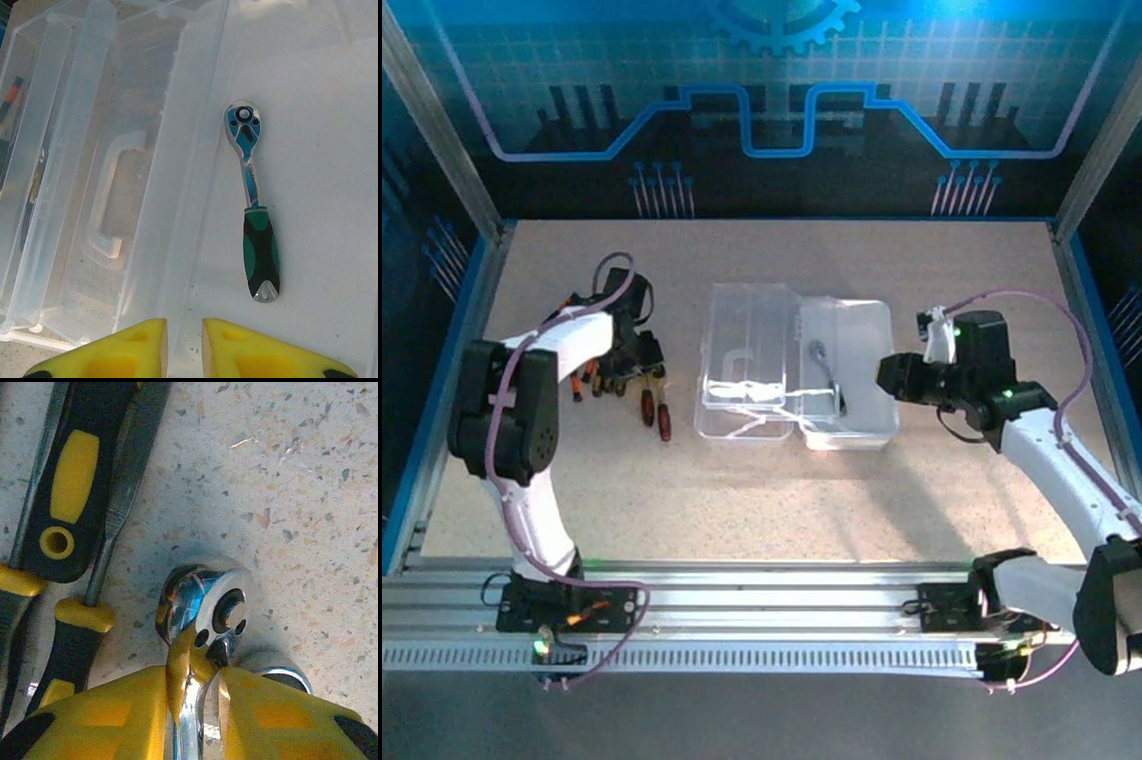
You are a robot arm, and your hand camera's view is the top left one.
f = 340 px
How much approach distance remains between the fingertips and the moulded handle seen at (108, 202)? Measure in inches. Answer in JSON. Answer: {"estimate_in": 10.2}
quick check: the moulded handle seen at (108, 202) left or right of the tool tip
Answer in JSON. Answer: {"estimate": "left"}
